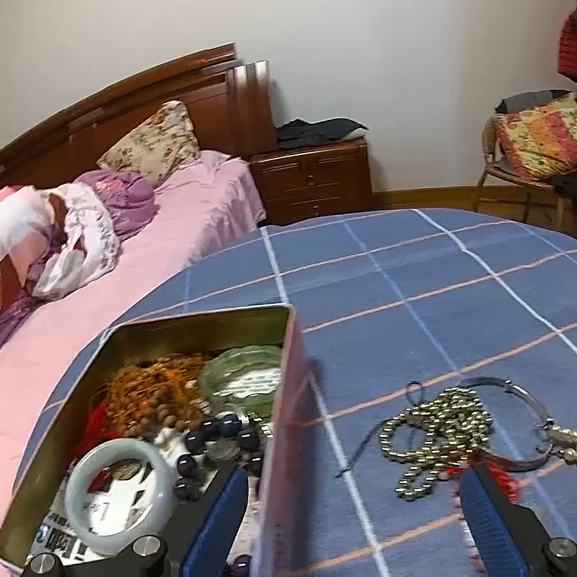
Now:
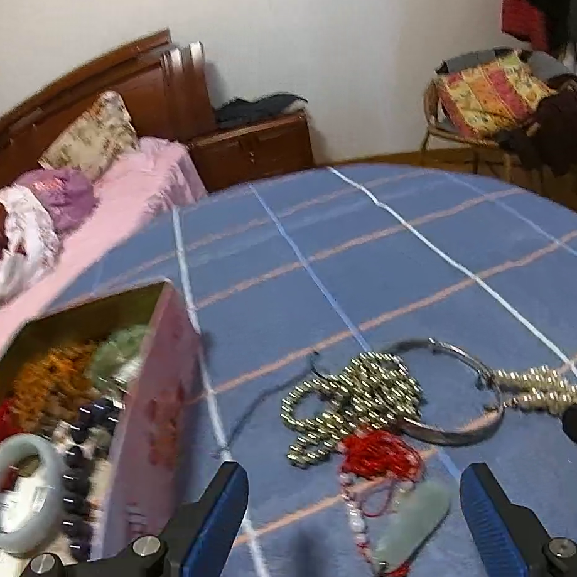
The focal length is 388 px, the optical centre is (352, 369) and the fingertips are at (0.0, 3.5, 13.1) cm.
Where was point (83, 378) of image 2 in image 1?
[188, 389]
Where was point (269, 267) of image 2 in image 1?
[372, 302]
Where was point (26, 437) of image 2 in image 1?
[131, 441]
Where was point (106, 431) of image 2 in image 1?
[232, 445]
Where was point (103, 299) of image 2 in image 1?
[213, 314]
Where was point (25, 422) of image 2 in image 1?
[122, 426]
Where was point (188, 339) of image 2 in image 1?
[304, 364]
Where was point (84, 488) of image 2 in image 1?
[195, 496]
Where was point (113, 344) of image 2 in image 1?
[224, 359]
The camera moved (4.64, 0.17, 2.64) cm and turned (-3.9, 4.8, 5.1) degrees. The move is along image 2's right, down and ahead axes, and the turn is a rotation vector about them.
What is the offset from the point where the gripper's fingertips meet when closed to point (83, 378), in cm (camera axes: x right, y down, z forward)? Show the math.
Same point in image 1: (188, 389)
Lens distortion: too large to triangulate
Depth ≈ 19.8 cm
Right of the camera ≈ -16.7 cm
Down from the camera ≈ 0.6 cm
From the fingertips = (right, down, depth) - fingertips = (-16.7, 0.6, 19.8) - (0.0, 3.5, 13.1) = (-16.7, -2.9, 6.7) cm
Between the fingers? no
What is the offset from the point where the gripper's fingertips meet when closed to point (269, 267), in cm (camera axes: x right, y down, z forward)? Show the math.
Same point in image 1: (372, 302)
Lens distortion: small
With the camera's turn undone = (372, 302) rotated by (3.9, -4.8, -5.1) degrees = (332, 274)
Parallax in x = 332 - 269 = 63 px
Pixels from centre = 332 - 352 = -20 px
Depth = (focal length * move right - pixels from centre * move ahead) / parallax = (388 * 4.64 - (-20) * 2.64) / 63 = (1800.32 - (-52.8)) / 63 = 1853.12 / 63 = 29.4 cm
Right of the camera ≈ -6.5 cm
Down from the camera ≈ -8.0 cm
From the fingertips = (right, down, depth) - fingertips = (-6.5, -8.0, 29.4) - (0.0, 3.5, 13.1) = (-6.5, -11.5, 16.3) cm
Between the fingers? no
